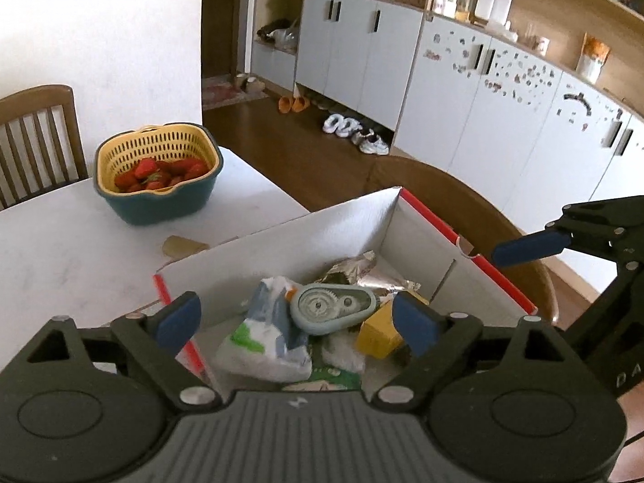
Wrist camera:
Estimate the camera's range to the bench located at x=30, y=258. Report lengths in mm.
Roughly 350 millimeters from the viewpoint.
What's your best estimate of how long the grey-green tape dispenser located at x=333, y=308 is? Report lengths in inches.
That's around 3.1 inches.
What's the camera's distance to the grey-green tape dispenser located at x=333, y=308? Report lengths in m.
Roughly 0.303 meters.
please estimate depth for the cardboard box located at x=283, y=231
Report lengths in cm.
It's roughly 30.6 centimeters from the lens.
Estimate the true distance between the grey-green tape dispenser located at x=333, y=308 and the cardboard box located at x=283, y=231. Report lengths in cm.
Around 8.5 centimeters.
